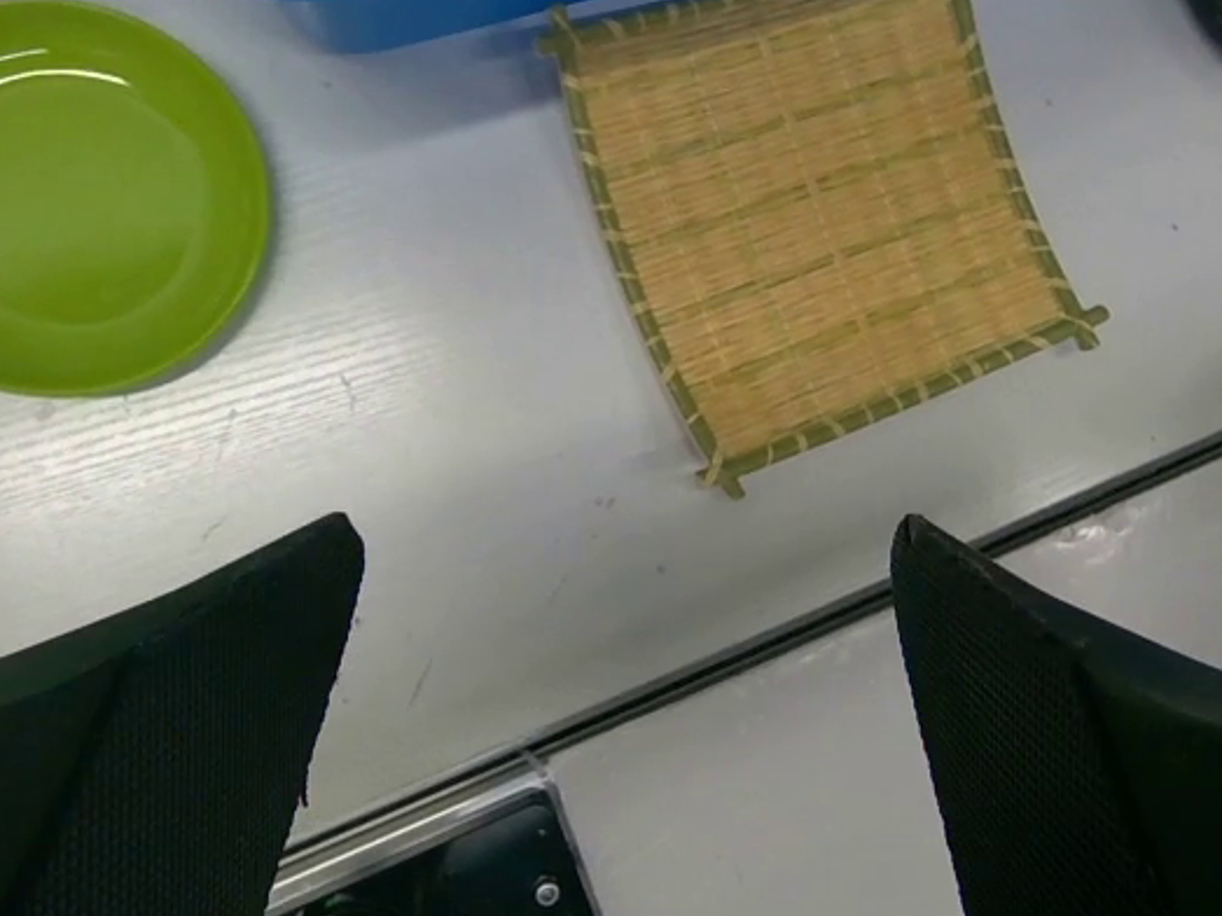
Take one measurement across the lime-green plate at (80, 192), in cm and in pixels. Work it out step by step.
Real size: about 14.9 cm
Opposite edges: (91, 3), (91, 396)
Apparent size = 396 - 3 = 393 px
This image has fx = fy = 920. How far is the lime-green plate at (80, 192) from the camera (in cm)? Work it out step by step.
Depth = focal length * real size / apparent size = 920 * 14.9 / 393 = 34.9 cm
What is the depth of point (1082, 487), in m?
0.47
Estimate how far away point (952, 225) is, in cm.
44.7
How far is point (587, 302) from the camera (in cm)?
40.6
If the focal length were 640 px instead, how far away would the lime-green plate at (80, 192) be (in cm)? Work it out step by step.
Depth = focal length * real size / apparent size = 640 * 14.9 / 393 = 24.3 cm
